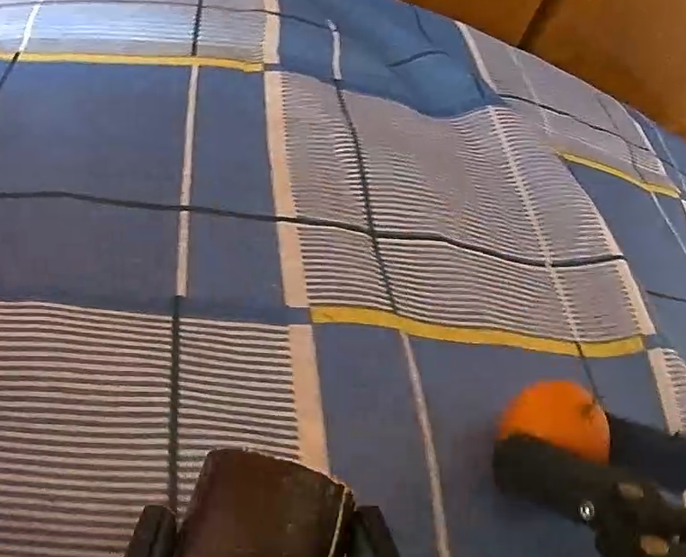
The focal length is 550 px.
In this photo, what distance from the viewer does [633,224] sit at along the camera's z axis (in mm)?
332

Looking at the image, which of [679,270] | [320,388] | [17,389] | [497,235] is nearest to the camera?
[17,389]

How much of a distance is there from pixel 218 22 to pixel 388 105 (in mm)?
106

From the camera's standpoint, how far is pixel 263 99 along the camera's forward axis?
267mm

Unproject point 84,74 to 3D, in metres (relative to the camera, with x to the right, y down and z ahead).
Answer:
(-0.123, -0.108, 0.242)

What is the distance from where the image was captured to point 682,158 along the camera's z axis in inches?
18.29

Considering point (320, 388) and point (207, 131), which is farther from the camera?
point (207, 131)

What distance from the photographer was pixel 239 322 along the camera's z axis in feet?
0.589

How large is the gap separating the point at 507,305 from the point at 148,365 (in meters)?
0.150

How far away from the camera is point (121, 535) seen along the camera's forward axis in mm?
120

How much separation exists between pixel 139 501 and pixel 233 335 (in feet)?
0.208

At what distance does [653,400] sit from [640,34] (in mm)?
421

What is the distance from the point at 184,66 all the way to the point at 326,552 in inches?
9.83

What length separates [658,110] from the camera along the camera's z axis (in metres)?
0.539

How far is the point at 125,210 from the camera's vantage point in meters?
0.195

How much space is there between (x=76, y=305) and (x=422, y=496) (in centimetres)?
12.4

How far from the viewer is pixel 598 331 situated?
24.2 centimetres

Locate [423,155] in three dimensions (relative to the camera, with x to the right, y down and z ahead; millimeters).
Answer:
(42, -64, 280)

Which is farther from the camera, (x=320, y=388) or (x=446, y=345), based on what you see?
(x=446, y=345)

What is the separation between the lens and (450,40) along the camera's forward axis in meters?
0.378

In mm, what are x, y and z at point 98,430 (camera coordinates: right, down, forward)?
(-67, 41, 137)

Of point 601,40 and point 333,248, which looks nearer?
point 333,248

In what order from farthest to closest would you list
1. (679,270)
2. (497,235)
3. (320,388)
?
(679,270)
(497,235)
(320,388)
